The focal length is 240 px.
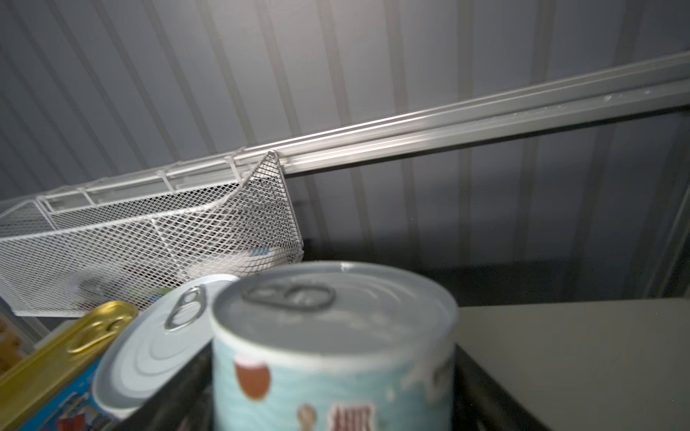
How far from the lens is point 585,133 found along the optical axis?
8.52 inches

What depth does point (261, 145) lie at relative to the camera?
273mm

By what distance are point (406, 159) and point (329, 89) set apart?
4.07 inches

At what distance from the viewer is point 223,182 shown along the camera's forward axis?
28.1cm

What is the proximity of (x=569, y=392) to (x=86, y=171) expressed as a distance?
548mm

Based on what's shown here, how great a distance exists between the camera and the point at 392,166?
262mm

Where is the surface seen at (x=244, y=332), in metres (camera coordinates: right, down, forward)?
(-0.025, 0.032, 0.068)

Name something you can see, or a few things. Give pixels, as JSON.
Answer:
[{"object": "can", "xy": [332, 355]}]

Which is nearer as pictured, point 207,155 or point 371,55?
point 371,55

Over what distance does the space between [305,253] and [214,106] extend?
20.4cm

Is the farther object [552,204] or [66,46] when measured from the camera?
[66,46]

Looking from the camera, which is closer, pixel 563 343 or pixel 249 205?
pixel 563 343

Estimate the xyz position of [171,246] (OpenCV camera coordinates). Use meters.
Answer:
(-0.131, 0.029, 0.198)

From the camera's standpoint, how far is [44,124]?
13.01 inches

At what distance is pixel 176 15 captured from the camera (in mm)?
235

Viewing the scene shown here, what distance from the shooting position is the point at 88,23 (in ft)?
0.838

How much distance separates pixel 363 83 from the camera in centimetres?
23.1

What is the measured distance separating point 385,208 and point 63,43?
1.320 feet
